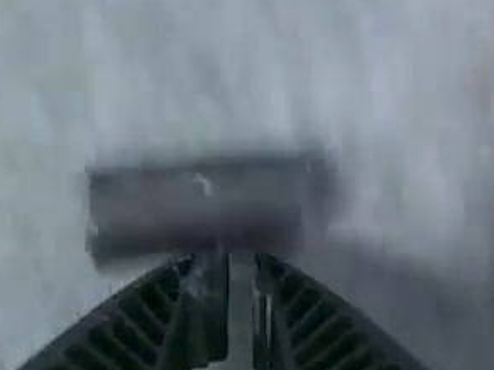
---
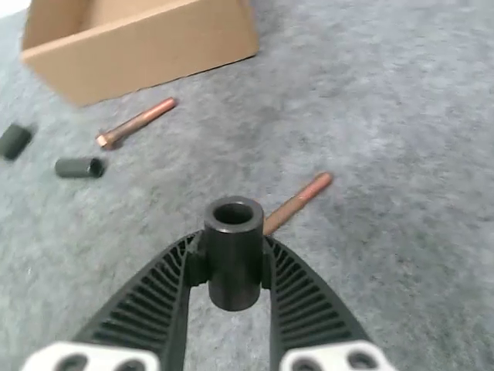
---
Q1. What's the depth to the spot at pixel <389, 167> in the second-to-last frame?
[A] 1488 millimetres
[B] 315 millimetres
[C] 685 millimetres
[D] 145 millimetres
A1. [D]

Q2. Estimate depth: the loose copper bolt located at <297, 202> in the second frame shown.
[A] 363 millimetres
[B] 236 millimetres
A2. [B]

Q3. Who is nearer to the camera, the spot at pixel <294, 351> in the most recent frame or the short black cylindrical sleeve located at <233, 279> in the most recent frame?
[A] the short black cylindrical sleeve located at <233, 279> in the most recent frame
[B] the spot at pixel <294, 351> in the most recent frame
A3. [B]

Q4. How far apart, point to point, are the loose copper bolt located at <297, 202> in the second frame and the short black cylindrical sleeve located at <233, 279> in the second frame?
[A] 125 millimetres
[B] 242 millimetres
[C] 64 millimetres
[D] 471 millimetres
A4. [A]

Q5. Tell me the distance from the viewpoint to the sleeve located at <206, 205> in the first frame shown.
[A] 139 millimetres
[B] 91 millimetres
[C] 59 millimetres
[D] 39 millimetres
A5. [A]

